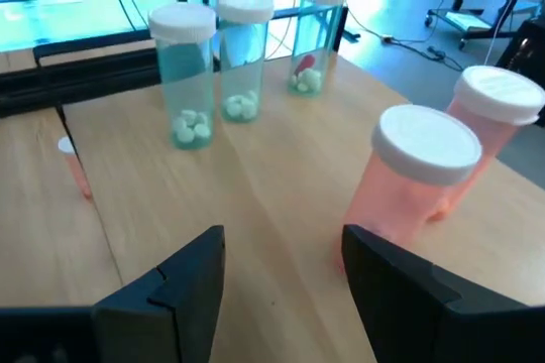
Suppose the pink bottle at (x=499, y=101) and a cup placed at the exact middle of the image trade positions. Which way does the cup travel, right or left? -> right
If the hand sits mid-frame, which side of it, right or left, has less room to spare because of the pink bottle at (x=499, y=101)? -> right
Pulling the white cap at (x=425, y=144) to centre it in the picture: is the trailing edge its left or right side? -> right
